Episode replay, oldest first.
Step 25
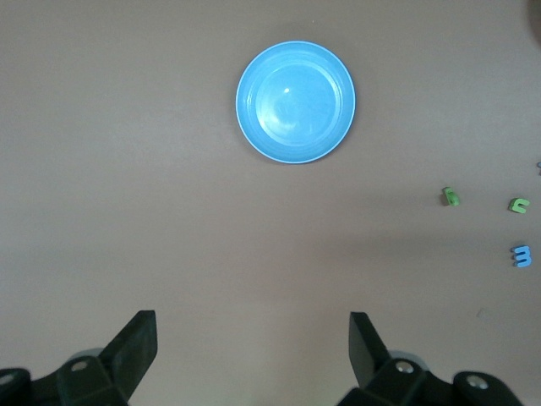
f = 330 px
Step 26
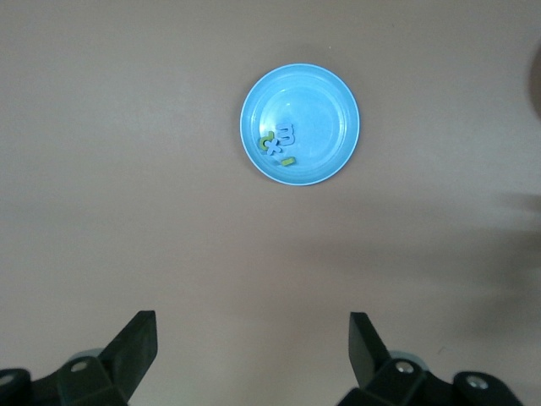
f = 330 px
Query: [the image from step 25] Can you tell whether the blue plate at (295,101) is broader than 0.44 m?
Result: no
